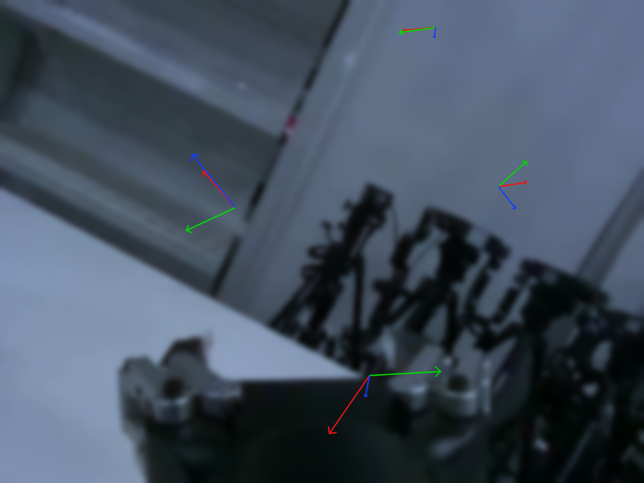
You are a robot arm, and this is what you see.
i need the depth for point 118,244 About 1.37 meters.
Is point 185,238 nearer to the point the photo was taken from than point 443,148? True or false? True.
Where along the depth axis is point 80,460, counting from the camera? Maybe 0.28 meters.
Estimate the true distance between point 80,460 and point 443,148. Estimated: 1.44 meters.
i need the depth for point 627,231 That's 1.55 meters.
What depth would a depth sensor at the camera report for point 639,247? The depth is 1.56 meters.
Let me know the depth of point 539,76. Point 539,76 sits about 1.48 meters away.
